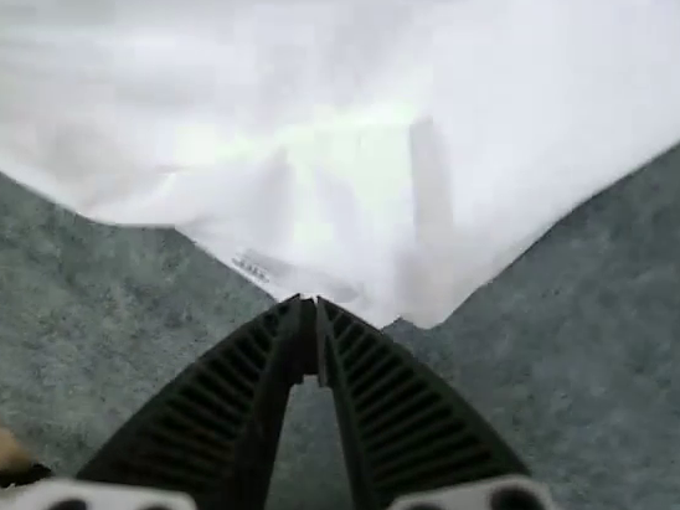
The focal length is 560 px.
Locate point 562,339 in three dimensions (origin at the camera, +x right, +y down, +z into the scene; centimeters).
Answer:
(8.2, 3.1, 21.0)

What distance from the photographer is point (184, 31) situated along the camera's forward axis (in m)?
0.17

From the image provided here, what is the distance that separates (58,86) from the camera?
17.5 centimetres

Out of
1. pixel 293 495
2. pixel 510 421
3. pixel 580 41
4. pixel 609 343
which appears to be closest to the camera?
pixel 580 41

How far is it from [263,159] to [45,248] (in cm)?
9.2

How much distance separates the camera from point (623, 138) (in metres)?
0.17

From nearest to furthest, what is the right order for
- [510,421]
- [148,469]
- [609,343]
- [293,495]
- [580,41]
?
[148,469], [580,41], [609,343], [510,421], [293,495]

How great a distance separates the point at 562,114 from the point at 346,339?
10.1 centimetres

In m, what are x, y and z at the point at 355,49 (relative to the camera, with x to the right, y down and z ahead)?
(0.004, -0.060, 0.165)

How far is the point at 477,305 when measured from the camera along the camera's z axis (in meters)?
0.20

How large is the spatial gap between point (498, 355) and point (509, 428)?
39 mm

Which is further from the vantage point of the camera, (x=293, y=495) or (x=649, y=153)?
(x=293, y=495)

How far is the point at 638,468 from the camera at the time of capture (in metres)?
0.24

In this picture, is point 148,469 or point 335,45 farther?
point 335,45

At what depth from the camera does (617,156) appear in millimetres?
173

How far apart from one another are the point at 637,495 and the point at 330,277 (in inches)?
6.81

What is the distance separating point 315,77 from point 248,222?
0.173 ft

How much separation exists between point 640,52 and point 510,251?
68 millimetres

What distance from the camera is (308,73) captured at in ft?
0.55

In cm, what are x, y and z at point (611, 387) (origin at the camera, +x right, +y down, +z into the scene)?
(10.4, 5.1, 22.0)

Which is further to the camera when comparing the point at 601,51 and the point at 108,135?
the point at 108,135

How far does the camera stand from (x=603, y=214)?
0.18 metres

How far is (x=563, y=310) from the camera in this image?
0.669ft
